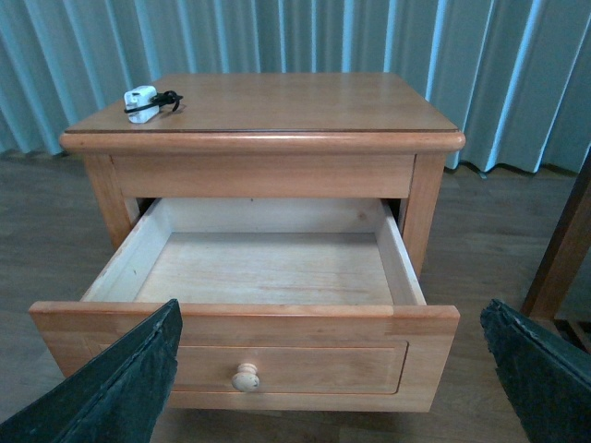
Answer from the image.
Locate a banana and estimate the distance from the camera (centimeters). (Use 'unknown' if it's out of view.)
unknown
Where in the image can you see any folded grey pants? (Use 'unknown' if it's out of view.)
unknown
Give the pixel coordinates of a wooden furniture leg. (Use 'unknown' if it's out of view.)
<562, 249>
